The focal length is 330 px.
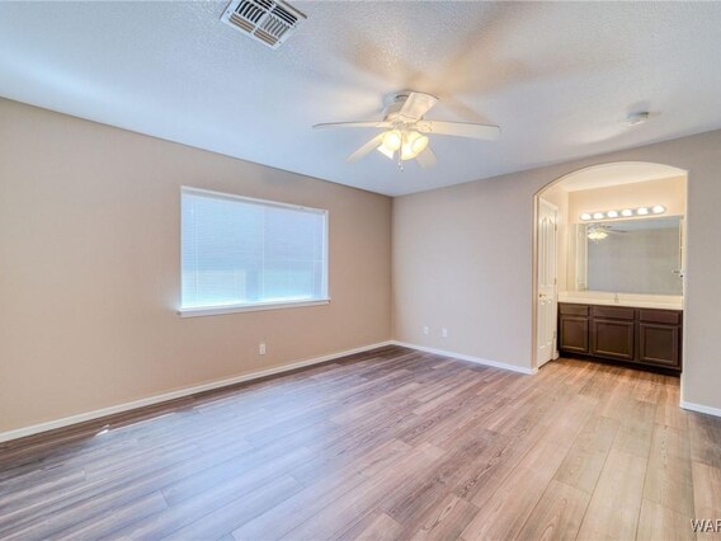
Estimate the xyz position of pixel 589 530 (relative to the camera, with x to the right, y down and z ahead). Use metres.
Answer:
(1.15, 1.31, 1.66)

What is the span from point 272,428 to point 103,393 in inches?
61.2

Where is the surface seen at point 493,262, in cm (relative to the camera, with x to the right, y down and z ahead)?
(177, -11, 439)

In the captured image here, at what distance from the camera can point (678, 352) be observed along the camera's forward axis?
12.9 feet

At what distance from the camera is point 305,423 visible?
2719mm

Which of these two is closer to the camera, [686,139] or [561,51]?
[561,51]

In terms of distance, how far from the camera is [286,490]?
1909 mm

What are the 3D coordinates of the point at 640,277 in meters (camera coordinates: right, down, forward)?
(4.05, 0.10, 4.79)

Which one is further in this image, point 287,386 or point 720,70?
point 287,386

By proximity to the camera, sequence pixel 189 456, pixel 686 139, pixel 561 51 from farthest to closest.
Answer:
pixel 686 139, pixel 189 456, pixel 561 51

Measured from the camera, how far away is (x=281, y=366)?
408 centimetres

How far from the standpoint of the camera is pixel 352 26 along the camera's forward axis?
65.3 inches

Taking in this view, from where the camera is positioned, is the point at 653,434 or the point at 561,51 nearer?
the point at 561,51

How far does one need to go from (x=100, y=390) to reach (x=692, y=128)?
5.64 meters

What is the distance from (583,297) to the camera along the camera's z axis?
4923mm

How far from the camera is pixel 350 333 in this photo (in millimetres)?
4970

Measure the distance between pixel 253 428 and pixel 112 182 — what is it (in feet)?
8.07

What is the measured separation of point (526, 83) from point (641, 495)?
8.52 feet

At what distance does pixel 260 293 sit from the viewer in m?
3.95

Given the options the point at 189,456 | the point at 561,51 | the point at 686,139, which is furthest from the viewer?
the point at 686,139

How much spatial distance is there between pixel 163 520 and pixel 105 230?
233cm

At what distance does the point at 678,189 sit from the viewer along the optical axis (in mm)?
4431

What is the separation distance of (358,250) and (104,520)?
13.0ft
